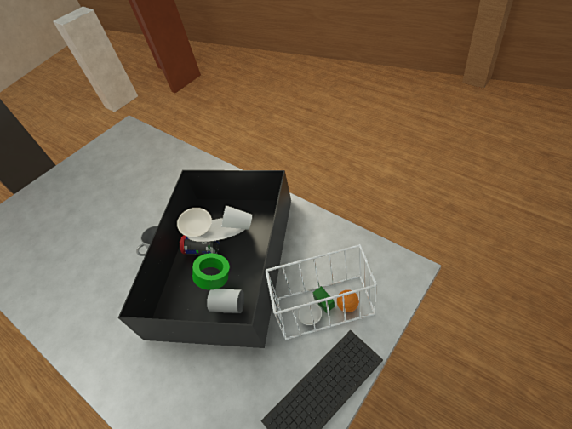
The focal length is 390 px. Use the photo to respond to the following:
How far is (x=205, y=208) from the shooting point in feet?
5.325

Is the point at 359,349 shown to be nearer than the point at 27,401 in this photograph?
Yes

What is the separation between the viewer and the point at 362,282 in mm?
1296

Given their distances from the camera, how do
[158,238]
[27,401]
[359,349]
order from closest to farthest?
[359,349] → [158,238] → [27,401]

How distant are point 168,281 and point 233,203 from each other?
1.287 feet

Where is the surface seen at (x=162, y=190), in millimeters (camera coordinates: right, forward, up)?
(-527, 1732, 104)

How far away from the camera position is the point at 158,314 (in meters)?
1.349

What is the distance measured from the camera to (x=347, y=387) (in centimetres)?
108.8

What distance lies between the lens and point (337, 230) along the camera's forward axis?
145.4 centimetres

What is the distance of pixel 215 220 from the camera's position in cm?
153.4

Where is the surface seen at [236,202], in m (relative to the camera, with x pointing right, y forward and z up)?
(-0.199, 1.618, 0.050)

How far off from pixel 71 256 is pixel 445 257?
5.933 feet

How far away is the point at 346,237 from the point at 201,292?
547mm

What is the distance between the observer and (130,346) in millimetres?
1295

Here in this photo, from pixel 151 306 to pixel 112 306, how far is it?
16.3 cm

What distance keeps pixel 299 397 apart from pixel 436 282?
1.249 metres

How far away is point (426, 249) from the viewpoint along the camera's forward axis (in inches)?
86.54

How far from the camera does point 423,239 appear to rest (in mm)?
2243

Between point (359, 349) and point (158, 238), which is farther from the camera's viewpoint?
point (158, 238)

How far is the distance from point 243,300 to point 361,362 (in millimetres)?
421

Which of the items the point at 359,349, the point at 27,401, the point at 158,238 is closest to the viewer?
the point at 359,349

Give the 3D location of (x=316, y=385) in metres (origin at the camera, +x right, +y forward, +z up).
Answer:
(0.087, 1.107, -0.483)
